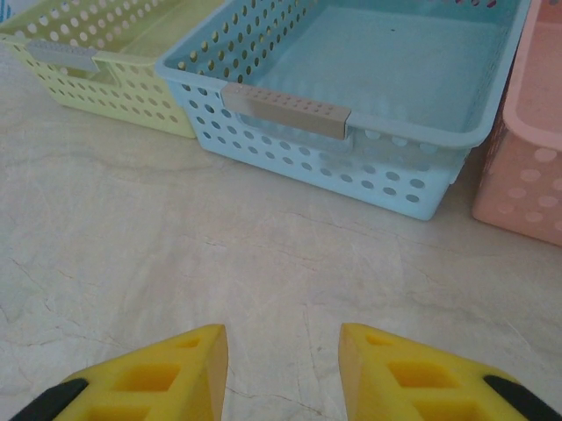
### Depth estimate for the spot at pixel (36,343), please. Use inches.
8.5 inches.

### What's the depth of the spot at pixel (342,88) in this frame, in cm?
32.2 centimeters.

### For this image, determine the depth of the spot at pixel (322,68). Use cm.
34.4 centimeters.

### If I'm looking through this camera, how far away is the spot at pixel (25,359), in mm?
211 millimeters.

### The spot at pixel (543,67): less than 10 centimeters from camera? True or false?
False.

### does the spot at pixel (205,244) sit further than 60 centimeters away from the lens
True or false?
False.

